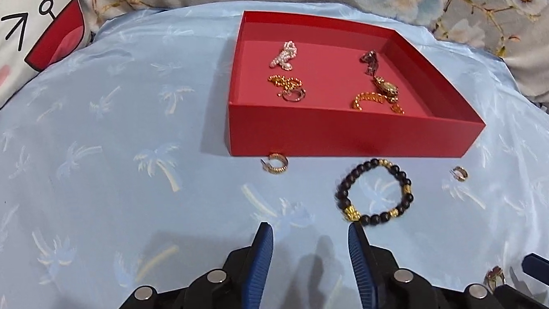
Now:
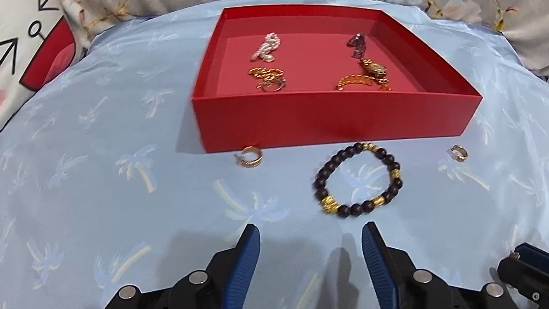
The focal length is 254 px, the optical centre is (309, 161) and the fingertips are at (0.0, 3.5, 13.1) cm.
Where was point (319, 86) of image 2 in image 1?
[337, 100]
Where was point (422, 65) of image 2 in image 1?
[429, 88]
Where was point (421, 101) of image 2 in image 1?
[430, 125]
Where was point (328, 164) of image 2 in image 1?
[349, 176]
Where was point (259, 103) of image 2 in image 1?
[286, 114]
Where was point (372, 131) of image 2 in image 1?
[387, 149]
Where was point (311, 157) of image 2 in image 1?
[333, 168]
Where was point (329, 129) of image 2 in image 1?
[349, 144]
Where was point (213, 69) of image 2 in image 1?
[238, 72]
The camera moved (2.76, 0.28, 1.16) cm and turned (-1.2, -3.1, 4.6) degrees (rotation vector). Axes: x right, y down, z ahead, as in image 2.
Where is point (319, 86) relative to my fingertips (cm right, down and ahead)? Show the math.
Match in image 1: (337, 100)
Lens distortion: small
With the camera's turn undone = (337, 100) rotated by (1.2, 3.1, -4.6) degrees = (346, 91)
Disparity in x = 346 - 319 = 27 px
Pixels from centre = 346 - 309 = 37 px
Depth = (focal length × move right - pixels from centre × move ahead) / disparity = (254 × 2.76 - 37 × 1.16) / 27 = (701.04 - 42.92) / 27 = 658.12 / 27 = 24.4 cm
Right of the camera ≈ 1.0 cm
Down from the camera ≈ -7.4 cm
Offset = (right, down, depth) - fingertips = (1.0, -7.4, 24.4) - (0.0, 3.5, 13.1) = (1.0, -10.9, 11.3) cm
Would closing now pinch that exact spot? no
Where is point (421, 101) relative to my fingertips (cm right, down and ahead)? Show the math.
Match in image 1: (430, 125)
Lens distortion: too large to triangulate
Depth ≈ 17.8 cm
Right of the camera ≈ 8.6 cm
Down from the camera ≈ -4.6 cm
Offset = (right, down, depth) - fingertips = (8.6, -4.6, 17.8) - (0.0, 3.5, 13.1) = (8.6, -8.1, 4.7) cm
Would closing now pinch that exact spot? no
